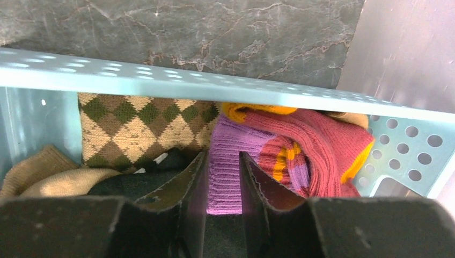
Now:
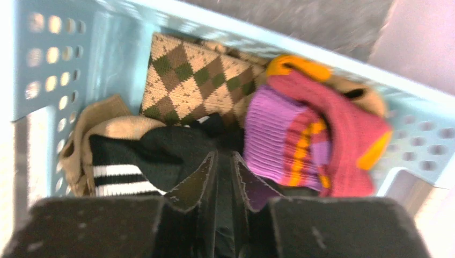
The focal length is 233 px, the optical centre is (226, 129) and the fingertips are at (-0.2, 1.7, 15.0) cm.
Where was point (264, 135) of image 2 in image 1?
[232, 167]
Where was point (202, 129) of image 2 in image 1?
[160, 170]
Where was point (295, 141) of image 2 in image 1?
[270, 165]
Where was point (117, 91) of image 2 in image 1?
[49, 141]
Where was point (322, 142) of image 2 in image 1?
[298, 166]
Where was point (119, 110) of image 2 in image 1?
[56, 163]
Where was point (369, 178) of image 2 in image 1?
[355, 188]
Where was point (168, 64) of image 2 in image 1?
[102, 108]
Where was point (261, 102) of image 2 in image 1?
[225, 133]
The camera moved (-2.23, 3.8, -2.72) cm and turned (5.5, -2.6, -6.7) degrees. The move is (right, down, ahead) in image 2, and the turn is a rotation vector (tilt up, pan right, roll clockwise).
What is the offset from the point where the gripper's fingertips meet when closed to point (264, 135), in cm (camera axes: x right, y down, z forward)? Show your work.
In image 1: (232, 167)
Lens distortion: small
Without the rotation = (232, 167) rotated by (-5.5, 2.6, 6.7) degrees = (237, 192)
Disparity in y = 192 − 135 = 57 px
Pixels from centre = 192 − 129 = 63 px
Depth = (focal length × move down − pixels from centre × move ahead) ÷ disparity = (233 × 3.8 − 63 × (-2.72)) ÷ 57 = (885.4 − (-171.36)) ÷ 57 = 1056.76 ÷ 57 = 18.5 cm
Right of the camera = (x − centre x) × depth ÷ focal length = (264 − 226) × 18.5 ÷ 233 = 3.0 cm
Down from the camera = (y − centre y) × depth ÷ focal length = (135 − 129) × 18.5 ÷ 233 = 0.5 cm
Offset = (right, down, depth) − fingertips = (3.0, 0.5, 18.5) − (-0.2, 1.7, 15.0) = (3.2, -1.2, 3.5) cm
If I closed now, would that point be between the fingertips? no
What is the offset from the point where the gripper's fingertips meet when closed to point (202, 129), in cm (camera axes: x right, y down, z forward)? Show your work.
In image 1: (160, 170)
Lens distortion: small
Without the rotation = (160, 170) rotated by (-5.5, 2.6, 6.7) degrees = (164, 185)
Disparity in y = 185 − 129 = 56 px
Pixels from centre = 185 − 129 = 56 px
Depth = (focal length × move down − pixels from centre × move ahead) ÷ disparity = (233 × 3.8 − 56 × (-2.72)) ÷ 56 = (885.4 − (-152.32)) ÷ 56 = 1037.72 ÷ 56 = 18.5 cm
Right of the camera = (x − centre x) × depth ÷ focal length = (202 − 226) × 18.5 ÷ 233 = -1.9 cm
Down from the camera = (y − centre y) × depth ÷ focal length = (129 − 129) × 18.5 ÷ 233 = 0.0 cm
Offset = (right, down, depth) − fingertips = (-1.9, 0.0, 18.5) − (-0.2, 1.7, 15.0) = (-1.7, -1.7, 3.5) cm
If I closed now, would that point be between the fingertips? no
